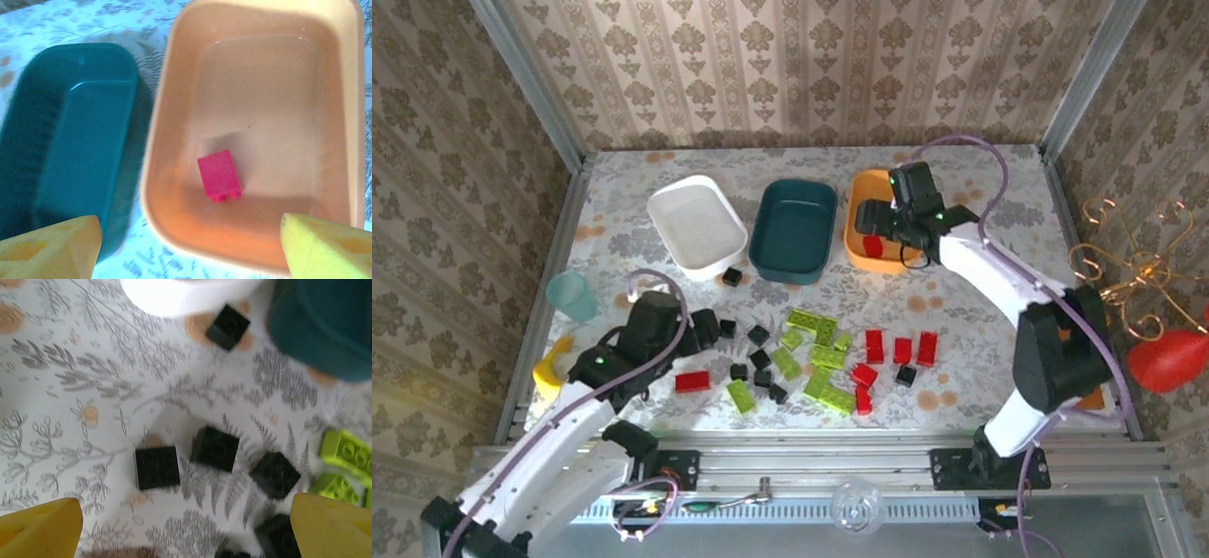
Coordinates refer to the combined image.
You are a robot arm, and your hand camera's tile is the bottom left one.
Question: Give the depth of the white tray @ column 192, row 289 relative to the camera. Roughly is fine.
Answer: From where the picture was taken, the white tray @ column 192, row 289 is about 19 centimetres away.

Question: The black bricks @ column 157, row 466 and the white tray @ column 192, row 289: distance? Roughly is fine.
Answer: The distance from the black bricks @ column 157, row 466 to the white tray @ column 192, row 289 is 14 centimetres.

Question: Okay, how far behind point column 145, row 539 does point column 228, row 420 sit? Roughly is fine.
Answer: Along the optical axis, point column 228, row 420 lies beyond point column 145, row 539 by 4 centimetres.

Question: depth from camera for the black bricks @ column 157, row 466
Roughly is fine.
Answer: Relative to the camera, the black bricks @ column 157, row 466 sit at a depth of 19 centimetres.

Question: depth of point column 170, row 483
Roughly is fine.
Answer: The range from the camera to point column 170, row 483 is 19 centimetres.

Question: Where along the depth axis is point column 108, row 428, counting from the camera? Roughly is fine.
Answer: Measured from the camera, point column 108, row 428 is 20 centimetres away.

Question: distance camera point column 180, row 450
Roughly is fine.
Answer: Looking through the camera, point column 180, row 450 is about 22 centimetres away.

Question: From this vantage point, how far off is point column 146, row 450? Roughly is fine.
Answer: From where the picture was taken, point column 146, row 450 is about 19 centimetres away.

